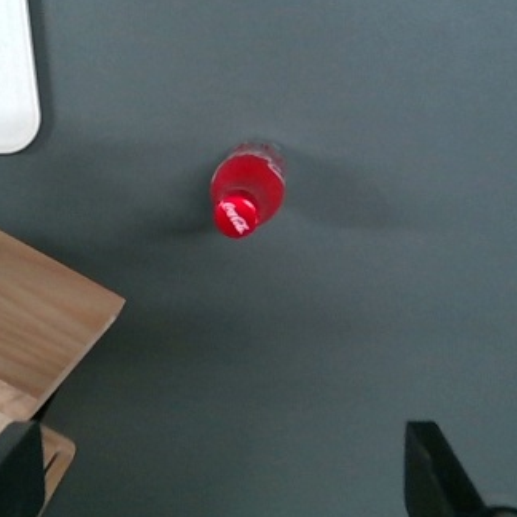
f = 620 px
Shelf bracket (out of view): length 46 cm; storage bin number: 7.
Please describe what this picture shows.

The picture shows a red bottle with a red cap standing on a plain grey surface, with a wooden object and part of a white object at the left and dark gripper fingers at the lower corners.

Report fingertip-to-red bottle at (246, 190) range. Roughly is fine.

250 mm

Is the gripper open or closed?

Open

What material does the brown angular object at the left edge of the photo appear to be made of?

Wood

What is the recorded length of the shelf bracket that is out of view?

The recorded length of the shelf bracket is 46 cm.

